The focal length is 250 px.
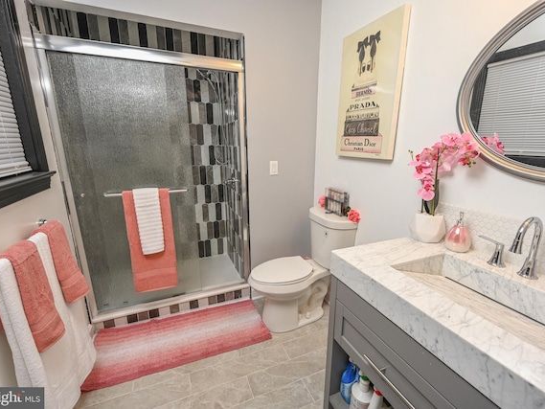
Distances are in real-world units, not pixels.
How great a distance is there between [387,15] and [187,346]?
88.4 inches

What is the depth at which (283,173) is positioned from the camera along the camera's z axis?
198 cm

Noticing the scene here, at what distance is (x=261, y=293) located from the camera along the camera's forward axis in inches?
64.5

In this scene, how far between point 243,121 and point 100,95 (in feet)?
2.89

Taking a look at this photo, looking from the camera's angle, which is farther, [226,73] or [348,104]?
[226,73]

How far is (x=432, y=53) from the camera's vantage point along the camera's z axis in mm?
1078

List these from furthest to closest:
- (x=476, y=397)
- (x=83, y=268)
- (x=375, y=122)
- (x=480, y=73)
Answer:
1. (x=83, y=268)
2. (x=375, y=122)
3. (x=480, y=73)
4. (x=476, y=397)

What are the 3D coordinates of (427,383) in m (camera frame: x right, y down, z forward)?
(0.40, 0.46, 0.62)

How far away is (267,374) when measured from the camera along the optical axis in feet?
4.76

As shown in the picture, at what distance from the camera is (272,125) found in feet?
6.11

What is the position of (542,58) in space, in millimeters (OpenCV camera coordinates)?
(888, -478, 777)

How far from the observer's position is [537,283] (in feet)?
2.46

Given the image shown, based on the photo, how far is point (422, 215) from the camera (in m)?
1.07

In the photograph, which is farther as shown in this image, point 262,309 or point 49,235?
point 262,309

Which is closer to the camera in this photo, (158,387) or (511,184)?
(511,184)

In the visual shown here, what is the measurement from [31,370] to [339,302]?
1.12 metres

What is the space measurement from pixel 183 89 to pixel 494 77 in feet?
5.63

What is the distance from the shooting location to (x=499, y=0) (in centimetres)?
83

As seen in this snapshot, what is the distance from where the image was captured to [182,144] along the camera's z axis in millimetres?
1819

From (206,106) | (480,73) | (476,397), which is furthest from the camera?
(206,106)

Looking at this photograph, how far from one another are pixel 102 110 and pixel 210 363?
1697 mm

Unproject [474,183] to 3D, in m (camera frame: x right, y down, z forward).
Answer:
(0.82, -0.08, 0.97)

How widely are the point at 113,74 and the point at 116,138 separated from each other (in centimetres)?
38
